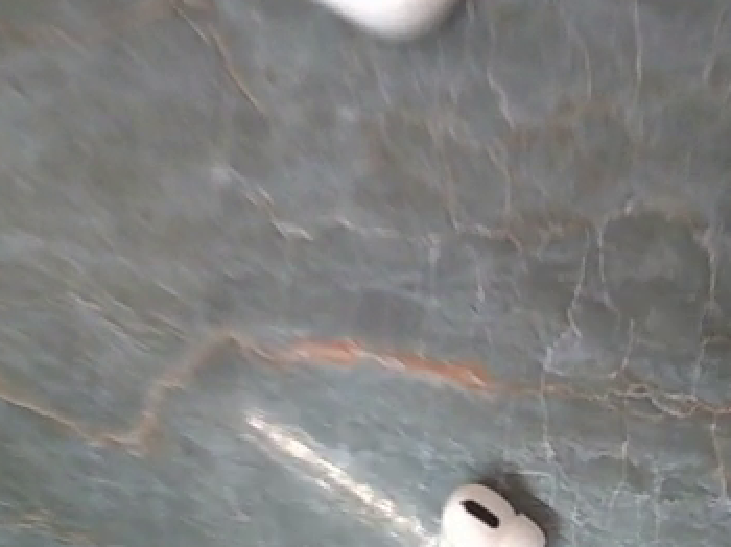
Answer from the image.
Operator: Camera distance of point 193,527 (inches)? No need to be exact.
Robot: 8
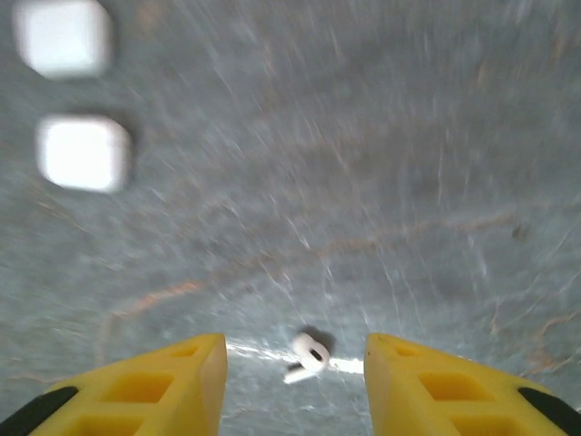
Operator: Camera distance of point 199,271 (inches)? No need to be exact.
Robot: 9
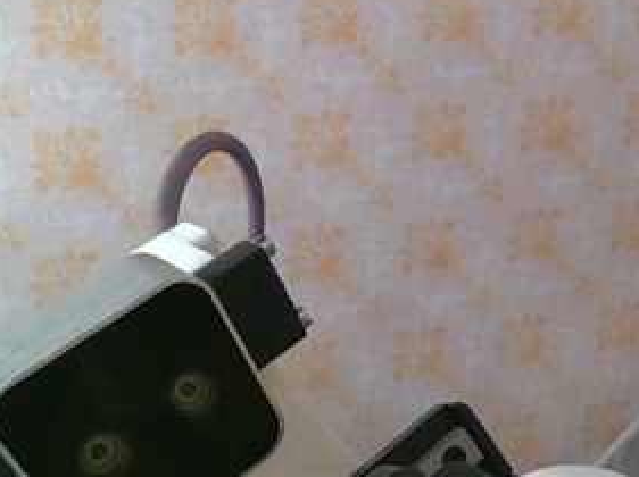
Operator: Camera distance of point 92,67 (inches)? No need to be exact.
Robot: 27
